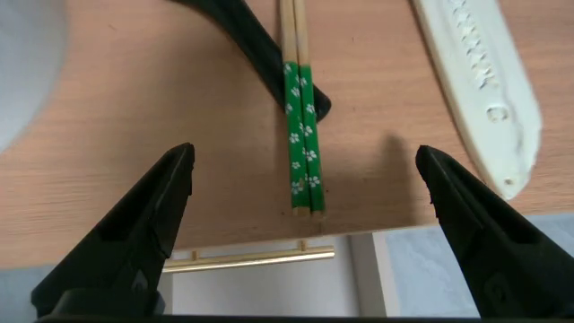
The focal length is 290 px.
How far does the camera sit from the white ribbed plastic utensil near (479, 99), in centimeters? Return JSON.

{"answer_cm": 14.9}

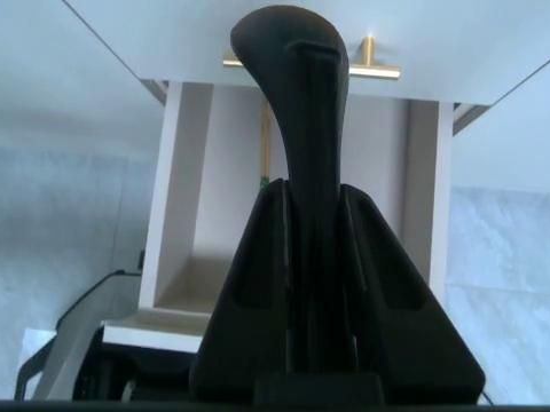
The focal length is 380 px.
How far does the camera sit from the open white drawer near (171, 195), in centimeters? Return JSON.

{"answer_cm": 47.7}

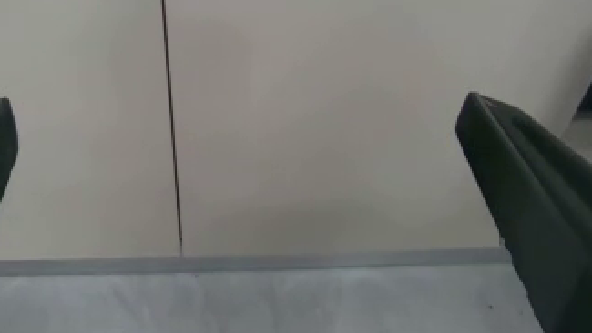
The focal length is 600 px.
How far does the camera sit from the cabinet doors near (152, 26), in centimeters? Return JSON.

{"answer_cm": 48.2}

